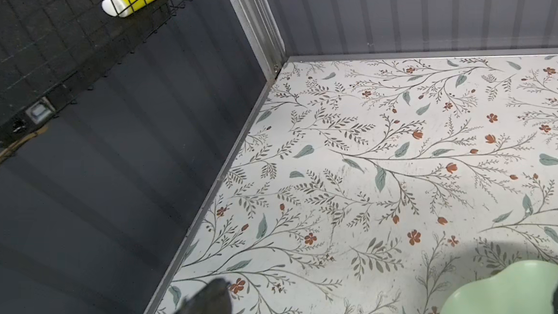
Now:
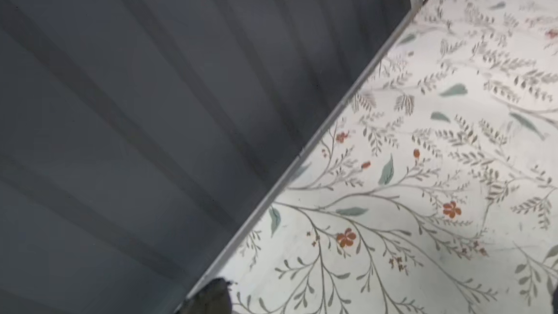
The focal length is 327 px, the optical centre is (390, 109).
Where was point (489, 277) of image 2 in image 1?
[337, 273]
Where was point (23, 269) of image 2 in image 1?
out of view
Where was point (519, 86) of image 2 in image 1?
[347, 138]
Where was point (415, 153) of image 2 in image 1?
[281, 207]
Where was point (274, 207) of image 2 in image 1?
[173, 285]
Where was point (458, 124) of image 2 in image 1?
[309, 176]
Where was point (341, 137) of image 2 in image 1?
[221, 211]
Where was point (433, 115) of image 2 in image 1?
[291, 174]
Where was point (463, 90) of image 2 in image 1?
[311, 150]
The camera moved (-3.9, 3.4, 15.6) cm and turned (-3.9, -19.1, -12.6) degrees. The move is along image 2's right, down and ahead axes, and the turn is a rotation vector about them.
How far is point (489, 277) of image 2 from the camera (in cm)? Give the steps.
Match in image 1: (337, 273)
Lens distortion: small, but non-square pixels can throw off triangulation
Estimated depth ~ 23.1 cm
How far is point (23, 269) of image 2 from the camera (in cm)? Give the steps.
Match in image 1: out of view, so can't triangulate
Estimated depth ~ 21.1 cm
